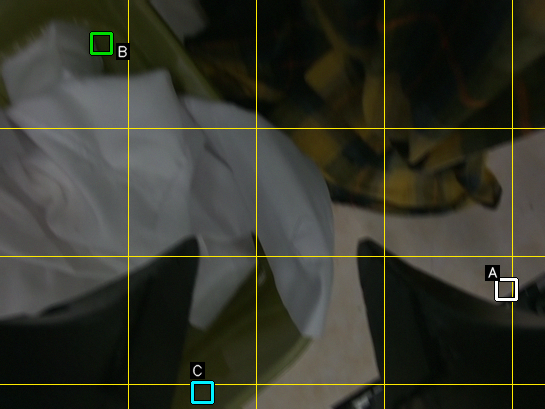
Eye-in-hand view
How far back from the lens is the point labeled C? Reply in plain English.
The depth is 10.0 in.
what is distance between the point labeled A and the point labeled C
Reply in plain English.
roughly 15.3 in
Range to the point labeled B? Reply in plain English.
About 12.3 in from the camera.
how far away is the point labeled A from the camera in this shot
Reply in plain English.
Looks like 16.5 in.
